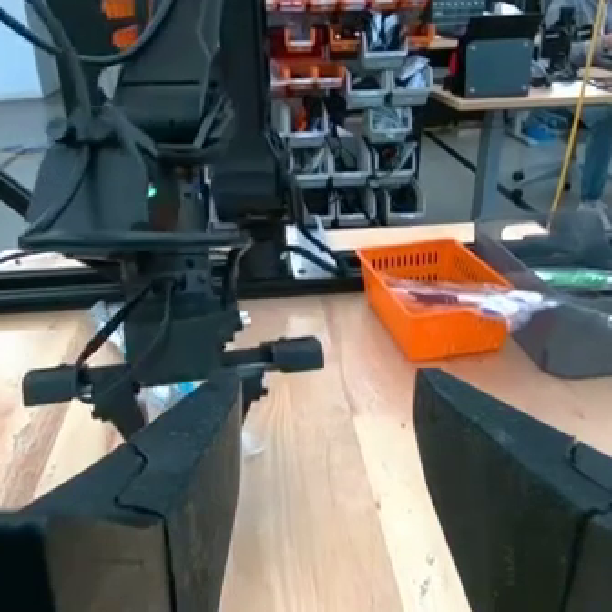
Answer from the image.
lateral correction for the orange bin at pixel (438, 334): right
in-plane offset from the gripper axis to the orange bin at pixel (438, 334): 5.4 in to the right; 6.3 in down
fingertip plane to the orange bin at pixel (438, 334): 14.6 in
